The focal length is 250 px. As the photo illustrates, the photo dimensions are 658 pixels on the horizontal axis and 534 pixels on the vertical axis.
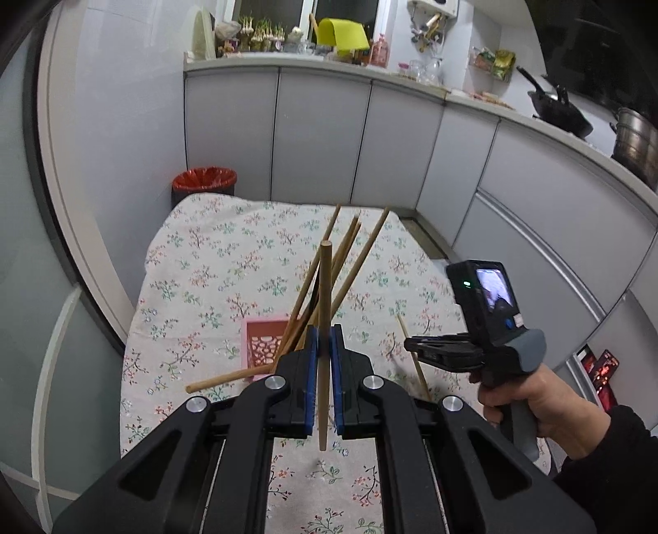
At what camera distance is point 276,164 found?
3.469 ft

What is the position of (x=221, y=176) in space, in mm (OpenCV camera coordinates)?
(-415, -387, 917)

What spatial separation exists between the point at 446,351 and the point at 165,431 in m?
0.219

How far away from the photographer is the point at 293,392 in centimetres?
7.3

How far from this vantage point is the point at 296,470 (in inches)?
8.68

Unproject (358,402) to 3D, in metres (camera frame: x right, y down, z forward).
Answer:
(0.010, 0.040, 0.070)

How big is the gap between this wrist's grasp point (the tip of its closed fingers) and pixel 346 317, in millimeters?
289

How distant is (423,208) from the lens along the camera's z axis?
4.237 feet

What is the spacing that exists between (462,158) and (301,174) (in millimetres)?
753

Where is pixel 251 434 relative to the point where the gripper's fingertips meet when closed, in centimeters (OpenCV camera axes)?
(-1.8, 0.7, -7.8)

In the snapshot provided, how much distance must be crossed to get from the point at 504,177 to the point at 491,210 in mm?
149

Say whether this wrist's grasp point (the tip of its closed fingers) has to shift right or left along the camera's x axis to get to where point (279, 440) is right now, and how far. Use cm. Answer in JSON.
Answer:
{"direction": "left", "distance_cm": 5.3}

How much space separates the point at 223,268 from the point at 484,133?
3.487 ft

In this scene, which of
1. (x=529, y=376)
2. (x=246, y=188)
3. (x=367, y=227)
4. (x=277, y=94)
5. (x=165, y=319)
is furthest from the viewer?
(x=246, y=188)

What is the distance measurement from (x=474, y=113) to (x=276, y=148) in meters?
0.897

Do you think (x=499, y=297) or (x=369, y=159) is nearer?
(x=499, y=297)

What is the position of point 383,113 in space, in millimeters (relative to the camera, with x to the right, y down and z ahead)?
(270, -720, 976)

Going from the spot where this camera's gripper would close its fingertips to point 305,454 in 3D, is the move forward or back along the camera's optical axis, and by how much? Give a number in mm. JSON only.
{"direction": "forward", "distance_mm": 107}

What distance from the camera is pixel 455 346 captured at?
205mm

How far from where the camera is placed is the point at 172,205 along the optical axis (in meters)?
0.833

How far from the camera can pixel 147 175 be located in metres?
0.590

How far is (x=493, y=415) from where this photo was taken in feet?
0.575

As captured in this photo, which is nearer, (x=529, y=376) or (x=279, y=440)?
(x=529, y=376)

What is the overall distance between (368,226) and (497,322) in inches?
18.94

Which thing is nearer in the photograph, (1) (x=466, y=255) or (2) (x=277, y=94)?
(2) (x=277, y=94)

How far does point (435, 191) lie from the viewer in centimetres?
117.0

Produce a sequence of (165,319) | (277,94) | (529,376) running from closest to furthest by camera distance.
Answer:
1. (529,376)
2. (165,319)
3. (277,94)
